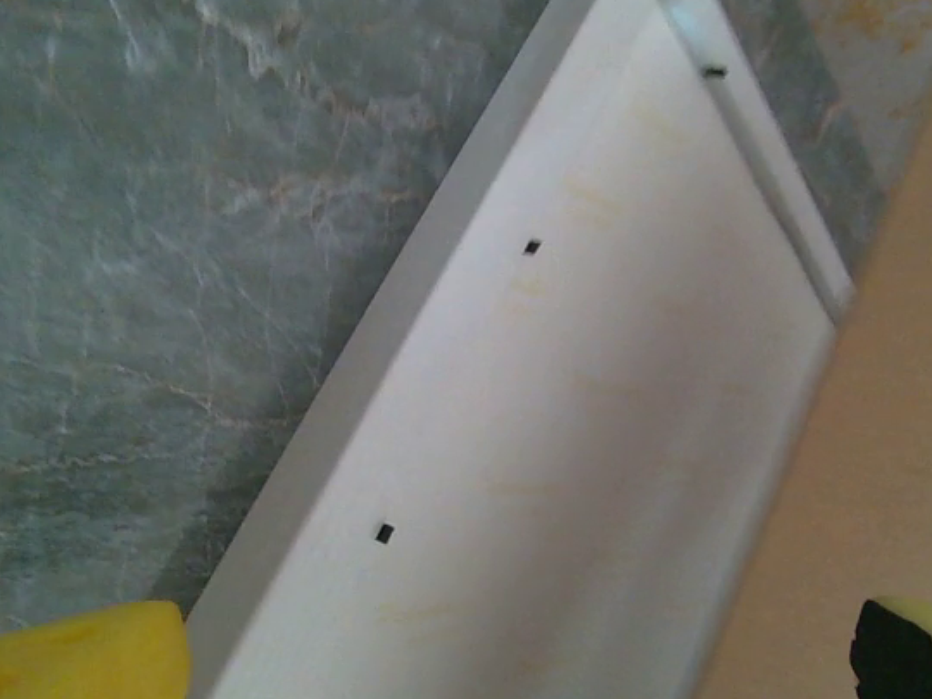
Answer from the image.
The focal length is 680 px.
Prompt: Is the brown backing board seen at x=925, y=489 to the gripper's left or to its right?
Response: For the brown backing board seen at x=925, y=489, it's right.

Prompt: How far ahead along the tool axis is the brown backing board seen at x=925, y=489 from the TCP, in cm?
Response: Approx. 6.0 centimetres.

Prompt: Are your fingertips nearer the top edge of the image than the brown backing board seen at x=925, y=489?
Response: No.

